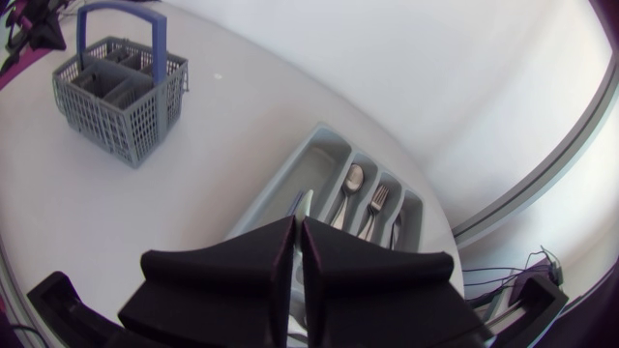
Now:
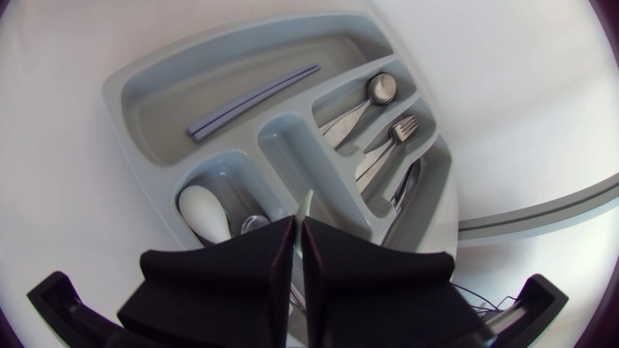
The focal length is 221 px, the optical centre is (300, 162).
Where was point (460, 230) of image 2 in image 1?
[457, 235]
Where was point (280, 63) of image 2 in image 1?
[281, 205]
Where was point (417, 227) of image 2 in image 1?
hidden
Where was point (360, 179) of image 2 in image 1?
hidden
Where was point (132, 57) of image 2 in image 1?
[188, 245]
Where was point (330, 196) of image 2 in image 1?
hidden
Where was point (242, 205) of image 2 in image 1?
[300, 305]
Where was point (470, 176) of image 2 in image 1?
[451, 183]
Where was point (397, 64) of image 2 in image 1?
[358, 155]
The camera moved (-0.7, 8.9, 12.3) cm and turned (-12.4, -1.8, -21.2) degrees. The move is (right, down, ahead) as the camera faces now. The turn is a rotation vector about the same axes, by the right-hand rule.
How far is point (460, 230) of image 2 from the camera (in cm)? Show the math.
Same point in image 1: (457, 235)
Lens distortion: too large to triangulate
Estimated depth ≈ 41.6 cm
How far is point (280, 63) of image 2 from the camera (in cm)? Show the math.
Same point in image 1: (281, 205)
Lens distortion: too large to triangulate
Estimated depth ≈ 22.4 cm
